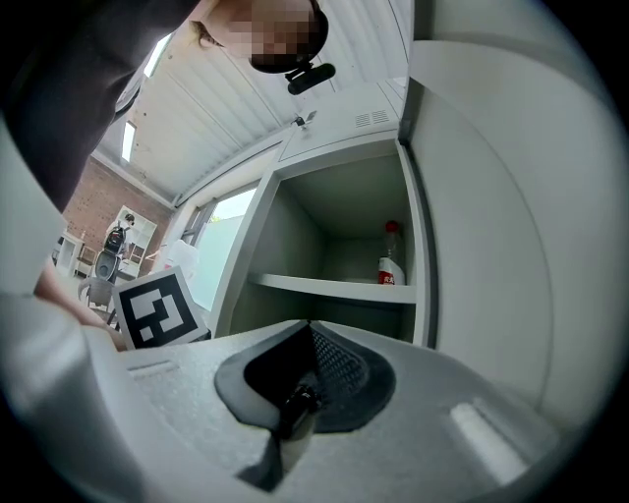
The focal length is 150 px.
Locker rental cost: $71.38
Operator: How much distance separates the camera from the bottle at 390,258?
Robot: 38.2 centimeters
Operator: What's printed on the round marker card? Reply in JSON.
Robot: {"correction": "The marker card is square, not round", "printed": "a black and white block pattern"}
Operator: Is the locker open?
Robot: Yes, the locker is open and its inside is visible.
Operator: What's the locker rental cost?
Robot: It's $71.38.
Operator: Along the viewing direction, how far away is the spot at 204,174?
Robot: 236.5 centimeters
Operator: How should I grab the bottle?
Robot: Grip it gently around its body and lift it clear of the shelf before pulling it out.
